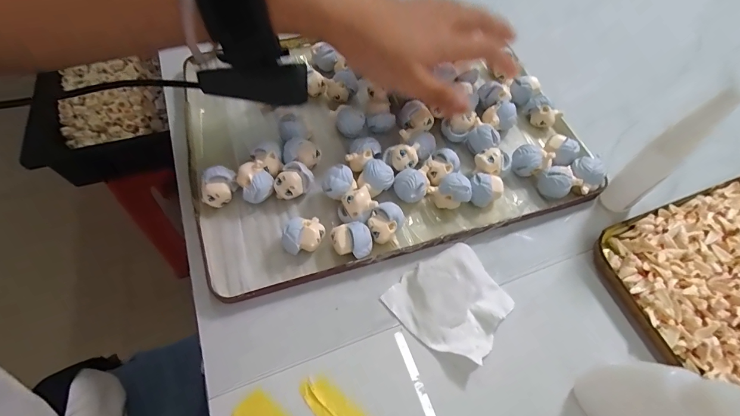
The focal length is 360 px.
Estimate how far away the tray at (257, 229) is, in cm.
28.7
